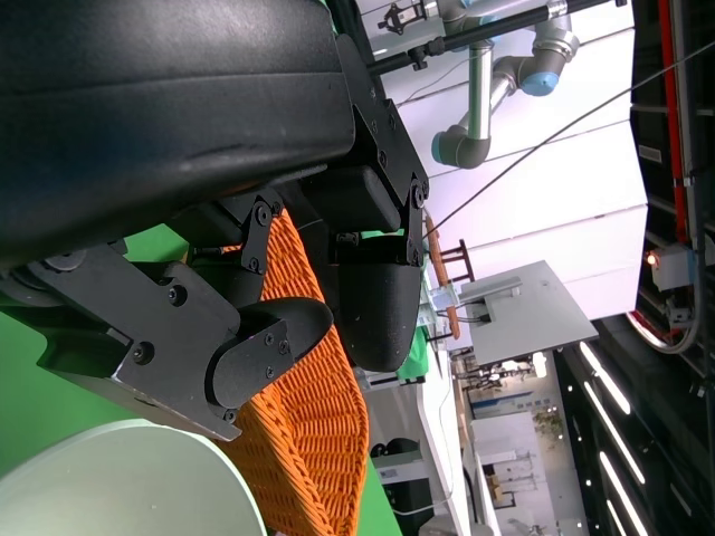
estimated depth of the point at <625, 219>: 2.03 m
lens-to-point at <344, 446> distance: 0.46 m
the point at <173, 64> to the point at <344, 446> dist: 0.46 m
nearest to cam (the point at <527, 172>|the point at <622, 389>): the point at <527, 172>
the point at <640, 36> camera range: 4.55 m
